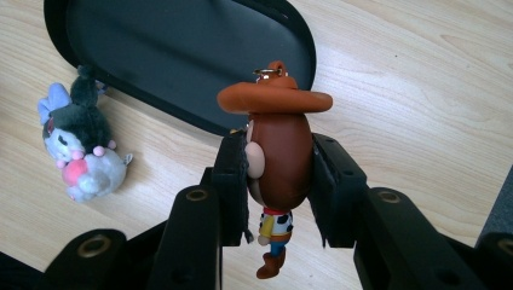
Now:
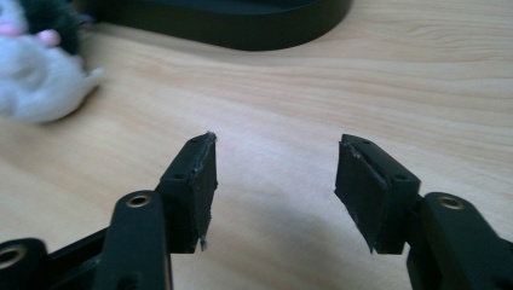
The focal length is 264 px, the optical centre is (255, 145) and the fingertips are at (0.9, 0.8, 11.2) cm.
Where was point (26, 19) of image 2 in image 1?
[82, 147]
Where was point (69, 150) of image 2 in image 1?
[127, 205]
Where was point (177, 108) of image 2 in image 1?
[185, 181]
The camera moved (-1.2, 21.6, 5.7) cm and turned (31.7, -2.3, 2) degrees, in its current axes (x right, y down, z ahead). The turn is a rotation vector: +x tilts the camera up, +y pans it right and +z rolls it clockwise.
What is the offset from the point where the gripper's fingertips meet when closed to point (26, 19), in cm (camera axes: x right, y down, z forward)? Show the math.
Same point in image 1: (82, 147)
Lens distortion: small
Corrected for the turn = (82, 147) rotated by (-31.7, 2.3, -2) degrees = (70, 316)
Parallax in y = 316 - 19 = 297 px
Pixels from centre = 316 - 145 = 171 px
Depth = (focal length * move down - pixels from centre * move ahead) / parallax = (264 * 21.6 - 171 * 5.7) / 297 = (5702.4 - 974.7) / 297 = 4727.7 / 297 = 15.9 cm
Right of the camera ≈ -14.0 cm
Down from the camera ≈ -7.7 cm
Offset = (right, down, depth) - fingertips = (-14.0, -7.7, 15.9) - (0.9, 0.8, 11.2) = (-14.9, -8.5, 4.7) cm
Is that point where the fingertips would close? no
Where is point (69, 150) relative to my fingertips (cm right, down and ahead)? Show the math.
Same point in image 1: (127, 205)
Lens distortion: small
Corrected for the turn = (127, 205) rotated by (-31.7, 2.3, -2) degrees = (102, 407)
Parallax in y = 407 - 150 = 257 px
Pixels from centre = 407 - 145 = 262 px
Depth = (focal length * move down - pixels from centre * move ahead) / parallax = (264 * 21.6 - 262 * 5.7) / 257 = (5702.4 - 1493.4) / 257 = 4209 / 257 = 16.4 cm
Right of the camera = (x - centre x) * depth / focal length = (69 - 255) * 16.4 / 264 = -11.6 cm
Down from the camera = (y - centre y) * depth / focal length = (150 - 145) * 16.4 / 264 = 0.3 cm
Offset = (right, down, depth) - fingertips = (-11.6, 0.3, 16.4) - (0.9, 0.8, 11.2) = (-12.5, -0.5, 5.2) cm
Is that point where the fingertips would close? no
